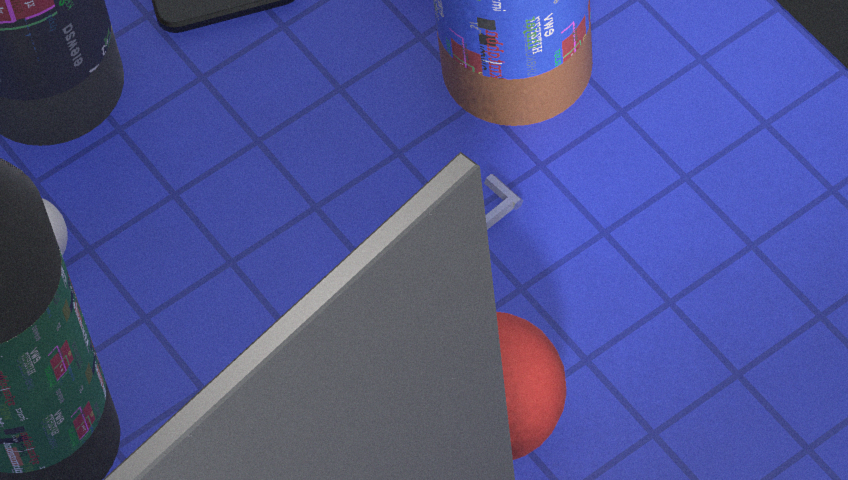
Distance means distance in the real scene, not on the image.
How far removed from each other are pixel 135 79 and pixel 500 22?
21.2 cm

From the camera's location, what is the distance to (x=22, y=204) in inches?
46.66

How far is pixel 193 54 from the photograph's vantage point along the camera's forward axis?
4.822 ft

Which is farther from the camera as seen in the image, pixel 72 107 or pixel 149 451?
pixel 72 107

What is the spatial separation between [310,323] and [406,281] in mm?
44

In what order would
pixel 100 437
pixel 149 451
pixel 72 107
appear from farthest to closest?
pixel 72 107, pixel 100 437, pixel 149 451

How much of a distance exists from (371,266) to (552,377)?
1.479ft

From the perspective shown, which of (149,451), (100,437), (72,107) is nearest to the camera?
(149,451)

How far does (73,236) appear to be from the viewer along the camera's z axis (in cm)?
141.6

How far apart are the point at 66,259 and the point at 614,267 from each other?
0.876 ft

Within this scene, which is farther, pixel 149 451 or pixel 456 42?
pixel 456 42

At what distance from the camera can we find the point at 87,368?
128.2 centimetres

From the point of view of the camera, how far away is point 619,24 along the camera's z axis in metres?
1.459

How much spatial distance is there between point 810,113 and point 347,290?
2.010 feet

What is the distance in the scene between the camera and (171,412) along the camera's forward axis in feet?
4.460

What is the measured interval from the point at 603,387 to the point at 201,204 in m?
0.224

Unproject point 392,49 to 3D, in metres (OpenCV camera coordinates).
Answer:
(-0.016, -0.096, 1.462)

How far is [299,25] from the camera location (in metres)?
1.474

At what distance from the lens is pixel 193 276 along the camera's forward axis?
4.589ft

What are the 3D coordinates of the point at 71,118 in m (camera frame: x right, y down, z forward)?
(-0.175, -0.060, 1.433)

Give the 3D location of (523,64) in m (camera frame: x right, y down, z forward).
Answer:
(0.048, -0.084, 1.387)

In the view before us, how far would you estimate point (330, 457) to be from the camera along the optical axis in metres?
0.912

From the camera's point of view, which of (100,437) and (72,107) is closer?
(100,437)
